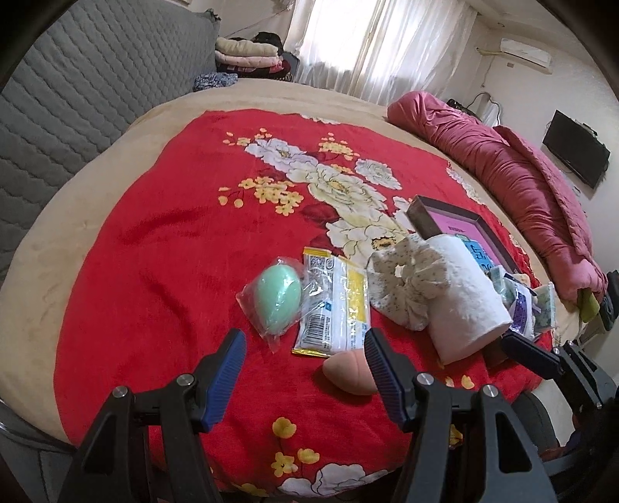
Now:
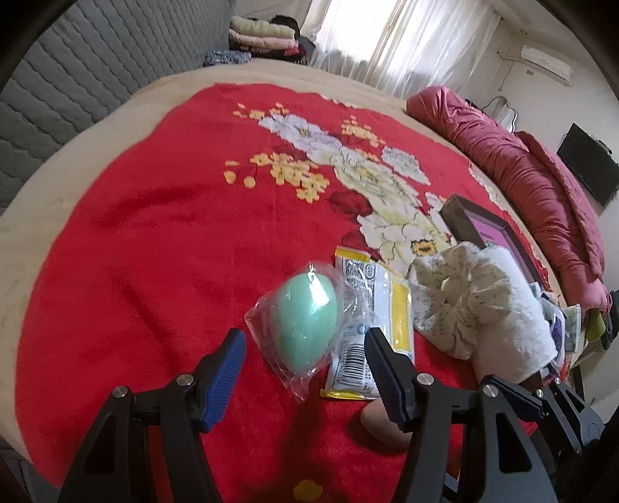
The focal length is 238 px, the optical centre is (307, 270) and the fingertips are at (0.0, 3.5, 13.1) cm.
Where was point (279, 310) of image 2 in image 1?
[258, 290]
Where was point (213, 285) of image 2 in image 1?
[213, 278]
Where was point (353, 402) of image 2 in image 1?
[316, 358]
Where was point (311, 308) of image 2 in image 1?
[279, 288]
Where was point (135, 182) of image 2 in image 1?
[148, 207]
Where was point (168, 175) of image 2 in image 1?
[174, 201]
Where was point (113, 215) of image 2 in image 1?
[134, 233]
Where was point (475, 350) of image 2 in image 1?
[429, 322]
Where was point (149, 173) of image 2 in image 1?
[158, 200]
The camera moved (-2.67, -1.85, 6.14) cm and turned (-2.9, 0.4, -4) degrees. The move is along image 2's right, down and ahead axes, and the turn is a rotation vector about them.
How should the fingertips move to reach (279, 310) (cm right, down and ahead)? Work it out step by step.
Match in image 1: (258, 290)
Lens distortion: small
Corrected for the turn = (258, 290) rotated by (2.9, -0.4, 4) degrees = (256, 274)
Disparity in y = 274 − 310 = -36 px
Pixels from centre = 274 − 270 = 4 px
Depth = (focal length × move down − pixels from centre × move ahead) ÷ disparity = (238 × (-1.85) − 4 × 6.14) ÷ (-36) = (-440.3 − 24.56) ÷ (-36) = -464.86 ÷ (-36) = 12.9 cm
Right of the camera = (x − centre x) × depth ÷ focal length = (279 − 307) × 12.9 ÷ 238 = -1.5 cm
Down from the camera = (y − centre y) × depth ÷ focal length = (310 − 270) × 12.9 ÷ 238 = 2.2 cm
From the fingertips = (right, down, depth) − fingertips = (-1.5, 2.2, 12.9) − (0.0, 3.5, 13.1) = (-1.5, -1.3, -0.2) cm
Between the fingers? maybe
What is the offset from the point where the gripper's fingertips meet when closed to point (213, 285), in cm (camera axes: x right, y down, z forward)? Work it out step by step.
Match in image 1: (213, 278)
Lens distortion: small
Corrected for the turn = (213, 278) rotated by (2.9, -0.4, 4) degrees = (211, 259)
Disparity in y = 259 − 285 = -26 px
Pixels from centre = 259 − 270 = -11 px
Depth = (focal length × move down − pixels from centre × move ahead) ÷ disparity = (238 × (-1.85) − (-11) × 6.14) ÷ (-26) = (-440.3 − (-67.54)) ÷ (-26) = -372.76 ÷ (-26) = 14.3 cm
Right of the camera ≈ -6.0 cm
Down from the camera ≈ 0.9 cm
From the fingertips = (right, down, depth) − fingertips = (-6.0, 0.9, 14.3) − (0.0, 3.5, 13.1) = (-6.0, -2.6, 1.2) cm
Between the fingers? no
